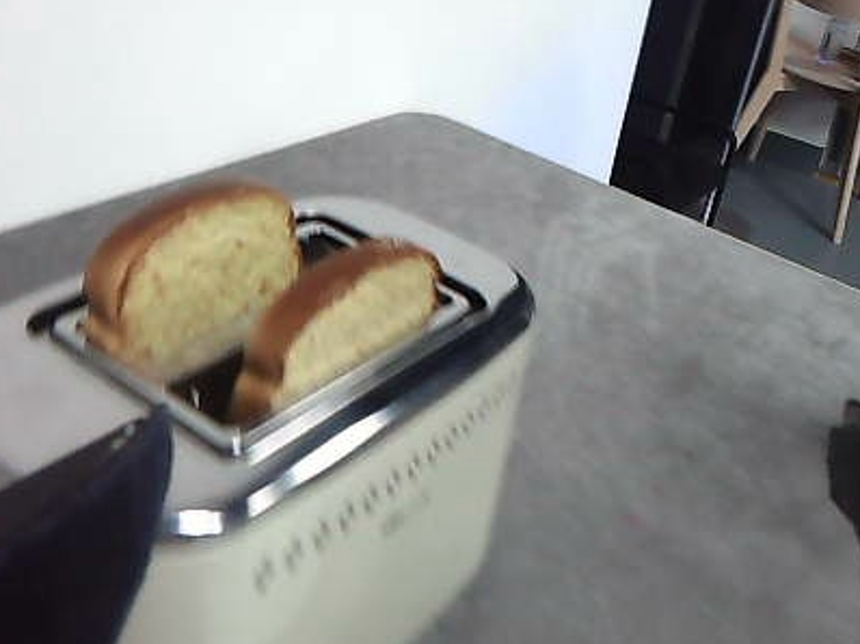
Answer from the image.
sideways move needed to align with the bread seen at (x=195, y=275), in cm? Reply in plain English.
13.1 cm to the left, approximately.
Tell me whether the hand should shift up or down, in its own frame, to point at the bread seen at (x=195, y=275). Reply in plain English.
It's down in the gripper's frame.
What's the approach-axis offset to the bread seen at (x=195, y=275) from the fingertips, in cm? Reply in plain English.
27.5 cm along the approach axis.
